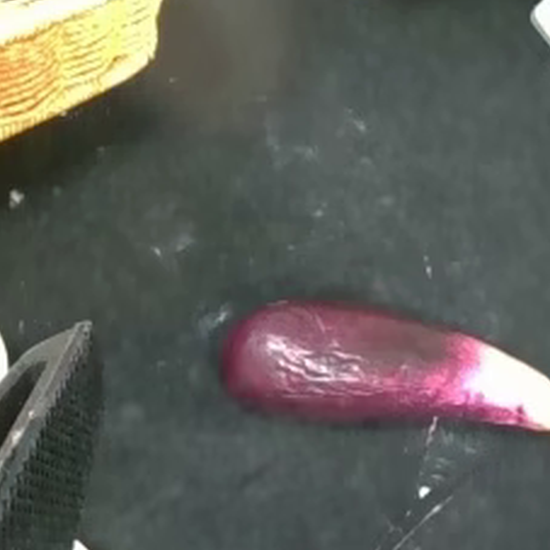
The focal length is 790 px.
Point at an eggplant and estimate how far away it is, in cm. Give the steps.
Position in the image: (340, 364)
Edge pixels: (404, 419), (409, 320)
Apparent size = √((409 − 404)² + (419 − 320)²) = 99 px
Actual size ≈ 3.9 cm
Depth = focal length × actual size / apparent size = 790 × 3.9 / 99 = 31.1 cm
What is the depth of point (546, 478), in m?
0.356
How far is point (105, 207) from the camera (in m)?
0.311
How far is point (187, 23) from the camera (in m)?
0.348
